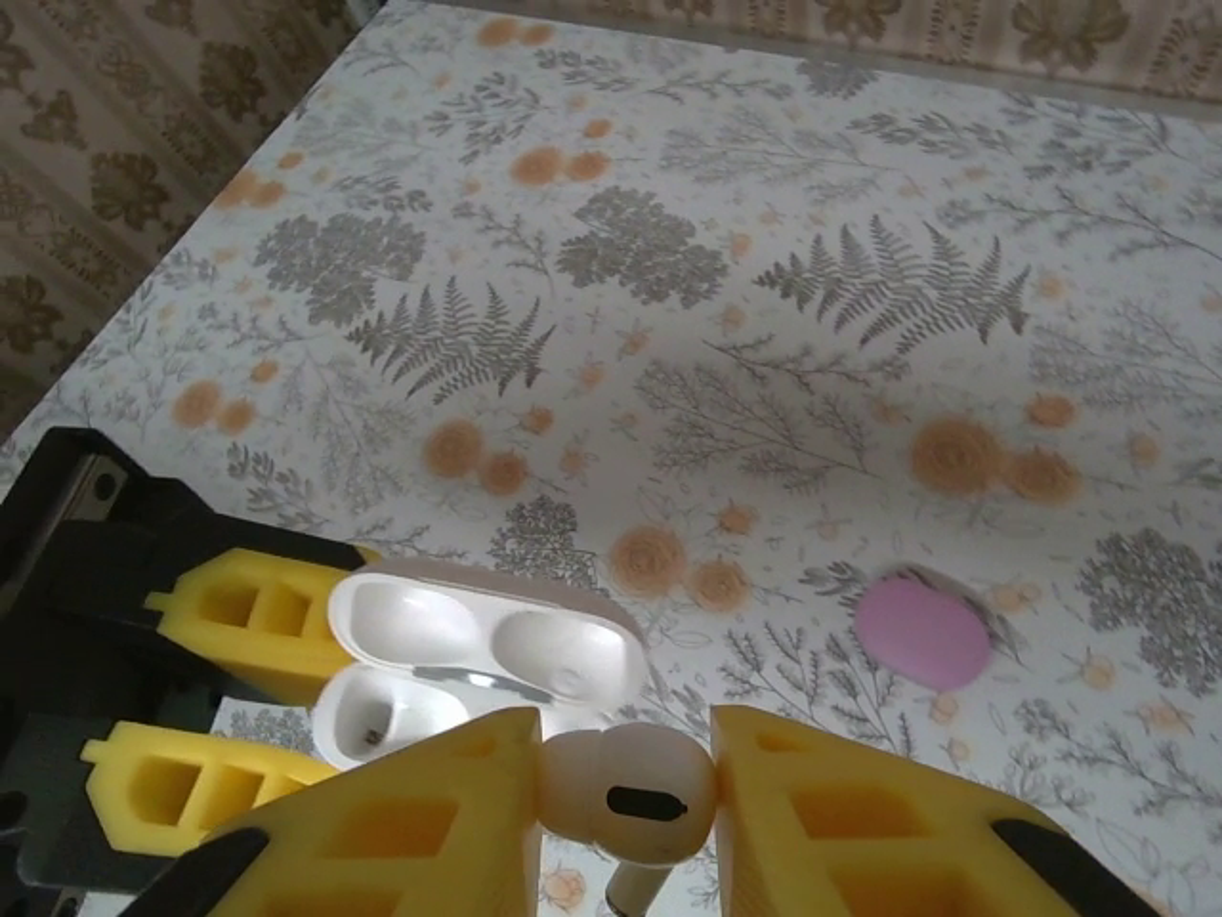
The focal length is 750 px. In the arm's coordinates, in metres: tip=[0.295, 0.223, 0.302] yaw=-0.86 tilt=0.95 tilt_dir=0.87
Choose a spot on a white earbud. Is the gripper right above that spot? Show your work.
White earbud: pixel (621, 774)
Where the gripper would land: (626, 742)
Offset right in the picture ~ 0.002 m
Offset up in the picture ~ -0.005 m
Picture right, in the arm's axes = (cos(yaw), sin(yaw)) = (cos(-0.86), sin(-0.86)) = (0.652, -0.758)
Picture up, in the arm's axes = (-sin(yaw), cos(yaw)) = (0.758, 0.652)
Move = offset right * picture right + offset up * picture up = 0.002 * (0.652, -0.758) + (-0.005) * (0.758, 0.652) = (-0.002, -0.005) m
New position = tip + move = (0.295, 0.223) + (-0.002, -0.005) = (0.293, 0.218) m
Distance to move = sqrt((-0.002)**2 + (-0.005)**2) = 0.005 m
Lined up (within 0.02 m)? 0.005 < 0.02, so yes
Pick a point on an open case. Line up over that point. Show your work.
Open case: pixel (480, 660)
Where the gripper would land: (626, 742)
Offset right in the picture ~ -0.034 m
Offset up in the picture ~ 0.020 m
Picture right, in the arm's axes = (cos(yaw), sin(yaw)) = (cos(-0.86), sin(-0.86)) = (0.652, -0.758)
Picture up, in the arm's axes = (-sin(yaw), cos(yaw)) = (0.758, 0.652)
Move = offset right * picture right + offset up * picture up = -0.034 * (0.652, -0.758) + 0.020 * (0.758, 0.652) = (-0.007, 0.039) m
New position = tip + move = (0.295, 0.223) + (-0.007, 0.039) = (0.288, 0.262) m
Distance to move = sqrt((-0.007)**2 + 0.039**2) = 0.040 m
Already lined up (within 0.02 m)? 0.040 >= 0.02, so no
